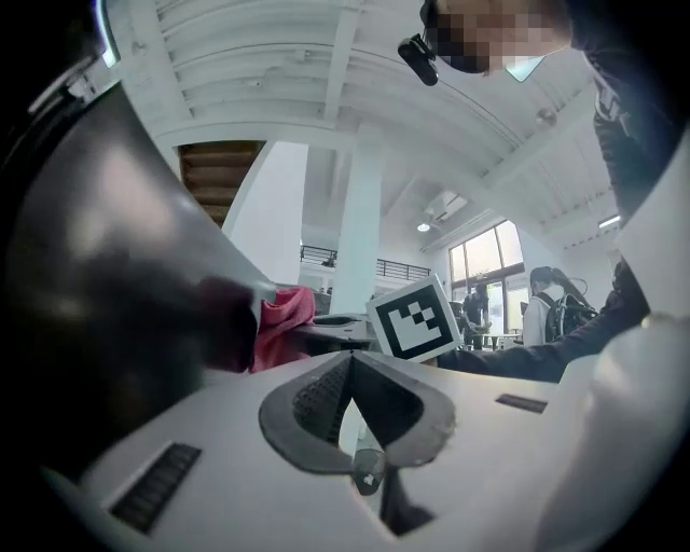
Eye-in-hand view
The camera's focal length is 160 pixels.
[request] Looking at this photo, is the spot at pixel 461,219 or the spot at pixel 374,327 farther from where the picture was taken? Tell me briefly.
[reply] The spot at pixel 461,219, I'd say.
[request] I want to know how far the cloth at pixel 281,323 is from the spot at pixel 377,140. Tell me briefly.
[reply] About 1.63 m.
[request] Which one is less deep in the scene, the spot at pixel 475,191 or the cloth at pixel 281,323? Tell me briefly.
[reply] The cloth at pixel 281,323 is the nearer one.
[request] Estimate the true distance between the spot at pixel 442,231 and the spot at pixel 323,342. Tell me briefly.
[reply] Best guess: 7.38 m.
